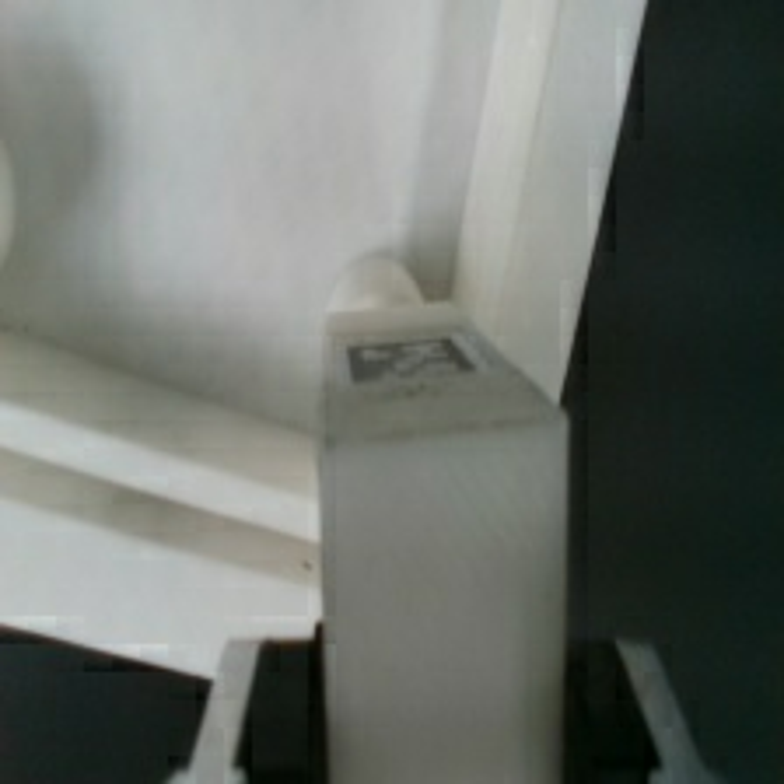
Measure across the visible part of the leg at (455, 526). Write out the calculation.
Physical span ~ 3.0 cm
Opposite edges: (323, 526), (565, 526)
Apparent span = 565 - 323 = 242 px
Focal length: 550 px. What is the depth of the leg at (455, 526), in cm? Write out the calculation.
Depth = focal length * physical span / apparent span = 550 * 3.0 / 242 = 6.8 cm
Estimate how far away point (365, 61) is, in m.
0.148
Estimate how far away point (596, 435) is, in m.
0.181
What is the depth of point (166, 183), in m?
0.147
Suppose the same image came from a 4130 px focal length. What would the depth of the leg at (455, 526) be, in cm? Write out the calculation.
Depth = focal length * physical span / apparent span = 4130 * 3.0 / 242 = 51.2 cm
